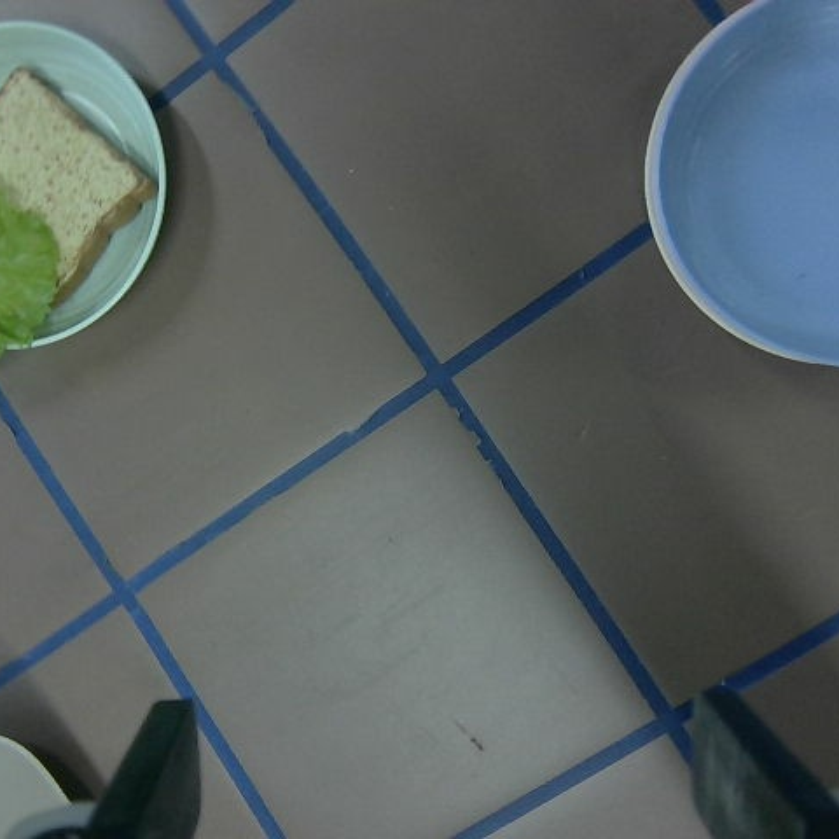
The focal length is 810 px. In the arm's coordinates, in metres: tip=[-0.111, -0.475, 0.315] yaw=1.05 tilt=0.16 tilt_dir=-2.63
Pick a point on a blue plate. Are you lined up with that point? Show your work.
Blue plate: at (789, 161)
Going straight down, the gripper lands at: (473, 506)
Offset right in the picture ~ 0.174 m
Offset up in the picture ~ 0.192 m
Picture right, in the arm's axes = (cos(yaw), sin(yaw)) = (cos(1.05), sin(1.05)) = (0.498, 0.867)
Picture up, in the arm's axes = (-sin(yaw), cos(yaw)) = (-0.867, 0.498)
Move = offset right * picture right + offset up * picture up = 0.174 * (0.498, 0.867) + 0.192 * (-0.867, 0.498) = (-0.080, 0.246) m
Target = tip + move = (-0.111, -0.475) + (-0.080, 0.246) = (-0.191, -0.229) m
Distance to move = sqrt((-0.080)**2 + 0.246**2) = 0.259 m
Lined up (within 0.02 m)? 0.259 >= 0.02, so no
